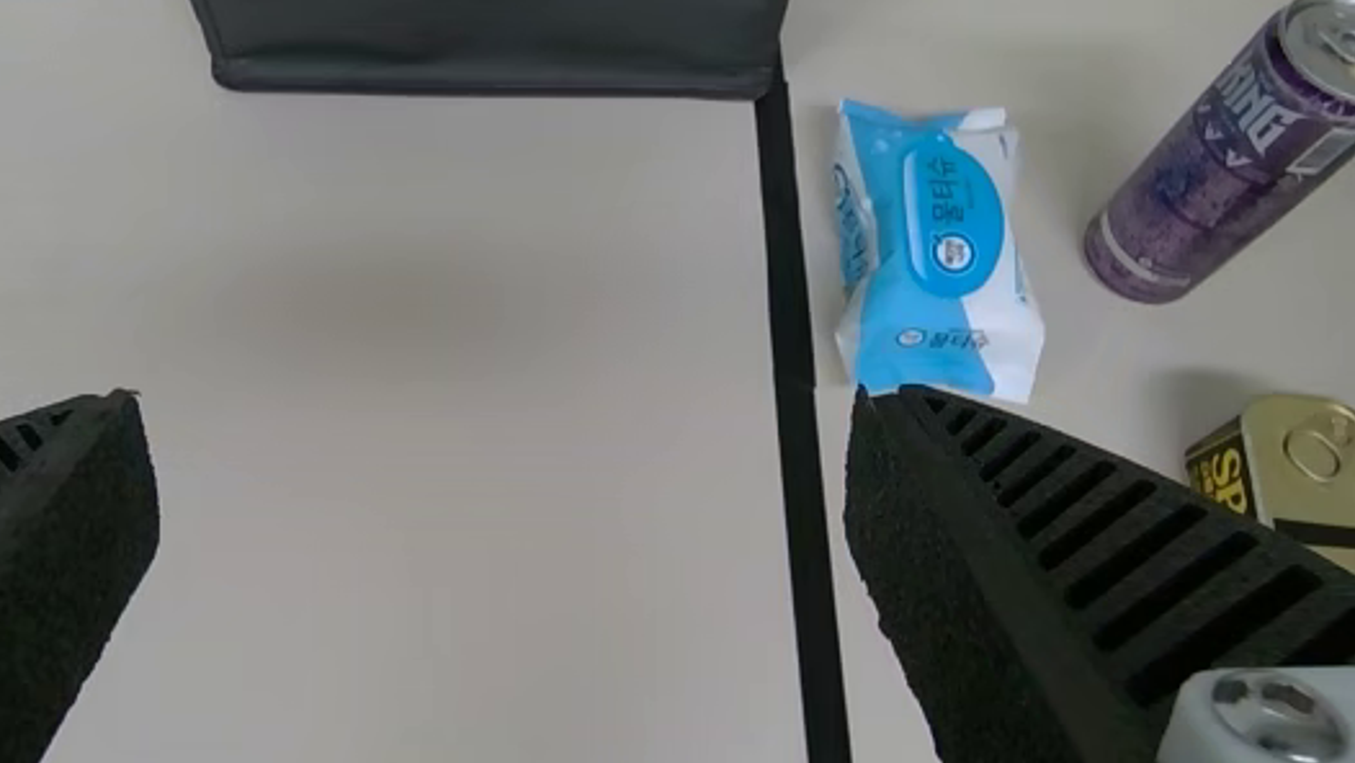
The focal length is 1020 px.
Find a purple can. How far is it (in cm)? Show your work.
Location: (1242, 150)
Edges: (1203, 91), (1298, 202)
Apparent size = √((1298 - 1203)² + (202 - 91)²) = 146 px
Physical size ≈ 5.9 cm
Depth = focal length × physical size / apparent size = 1020 × 5.9 / 146 = 41.2 cm
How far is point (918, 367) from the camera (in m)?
0.45
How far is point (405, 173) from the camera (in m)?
0.52
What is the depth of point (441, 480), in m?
0.45
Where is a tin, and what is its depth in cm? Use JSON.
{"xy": [1325, 483], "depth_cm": 40.9}
